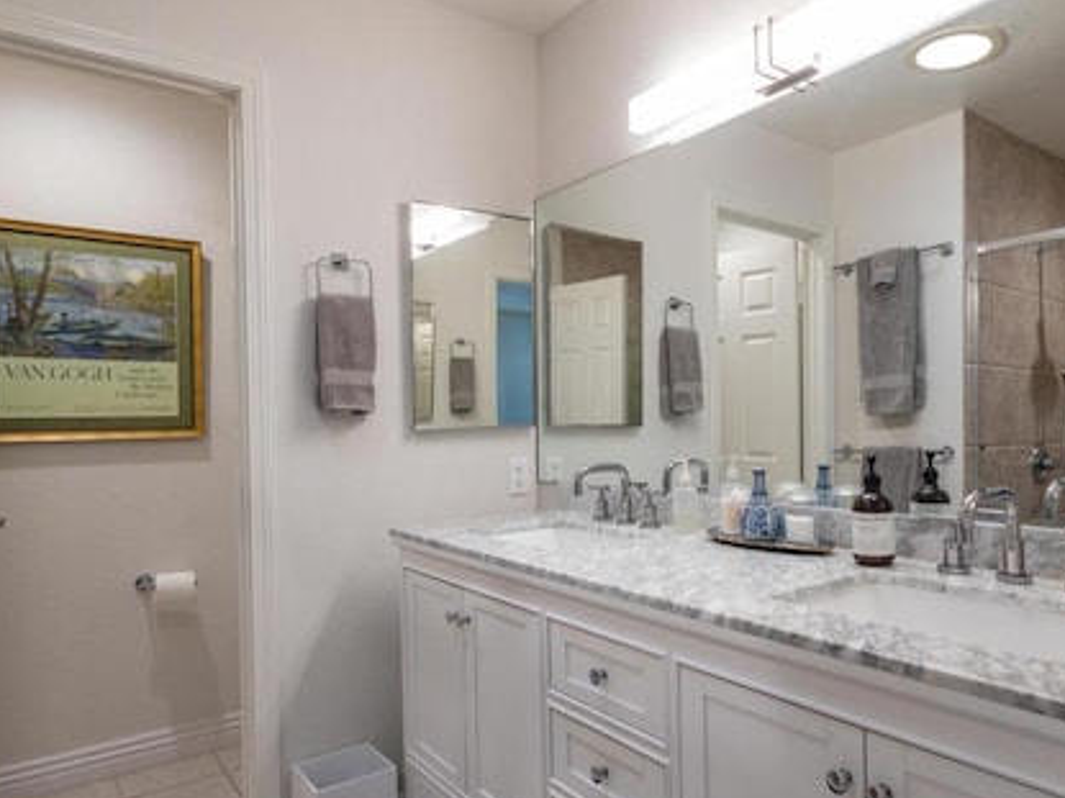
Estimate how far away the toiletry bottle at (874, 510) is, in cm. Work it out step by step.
Endpoints: (872, 453), (874, 567)
Physical size ≈ 22.0 cm
Apparent size = √((874 − 872)² + (567 − 453)²) = 114 px
Focal length ≈ 760 px
Distance = focal length × physical size / apparent size = 760 × 22.0 / 114 = 146.7 cm
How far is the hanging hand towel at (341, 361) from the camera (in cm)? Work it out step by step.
Endpoints: (344, 293), (347, 414)
Physical size ≈ 33.1 cm
Apparent size = √((347 − 344)² + (414 − 293)²) = 121 px
Distance = focal length × physical size / apparent size = 760 × 33.1 / 121 = 207.9 cm
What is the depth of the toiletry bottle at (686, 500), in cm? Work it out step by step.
Endpoints: (685, 460), (688, 531)
Physical size ≈ 18.6 cm
Apparent size = √((688 − 685)² + (531 − 460)²) = 71 px
Distance = focal length × physical size / apparent size = 760 × 18.6 / 71 = 199.1 cm
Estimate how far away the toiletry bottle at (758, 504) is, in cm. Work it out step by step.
Endpoints: (761, 468), (758, 541)
Physical size ≈ 16.7 cm
Apparent size = √((761 − 758)² + (541 − 468)²) = 73 px
Distance = focal length × physical size / apparent size = 760 × 16.7 / 73 = 173.9 cm
